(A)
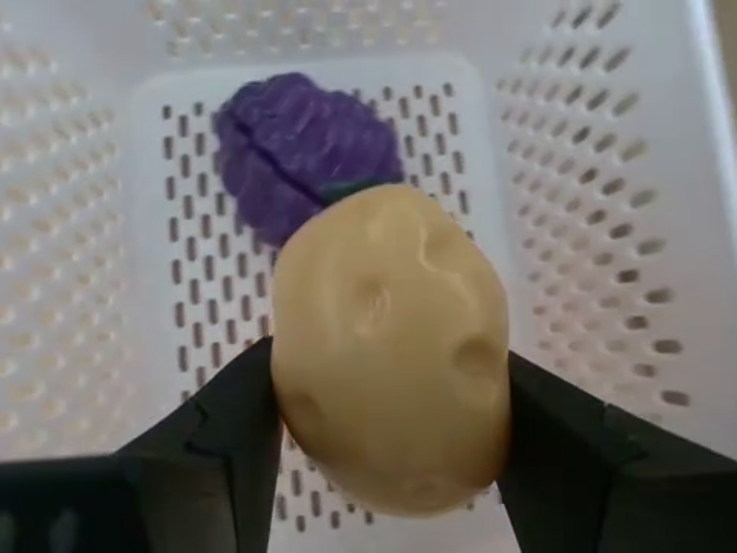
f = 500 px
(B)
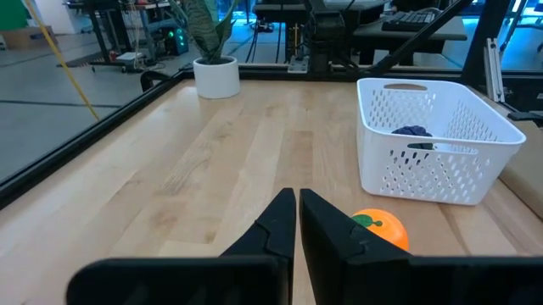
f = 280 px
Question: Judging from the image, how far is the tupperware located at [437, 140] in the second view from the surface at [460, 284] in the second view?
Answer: 10.2 in

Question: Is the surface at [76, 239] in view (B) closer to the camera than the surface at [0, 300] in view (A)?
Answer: no

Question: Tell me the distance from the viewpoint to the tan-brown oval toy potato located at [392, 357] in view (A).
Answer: 3.1 in

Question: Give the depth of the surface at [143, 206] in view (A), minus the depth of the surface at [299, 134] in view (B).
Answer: -11.7 in

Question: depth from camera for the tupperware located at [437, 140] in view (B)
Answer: 10.2 in

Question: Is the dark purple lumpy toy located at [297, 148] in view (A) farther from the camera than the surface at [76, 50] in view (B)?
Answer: no

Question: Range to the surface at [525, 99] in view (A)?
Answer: 6.1 in

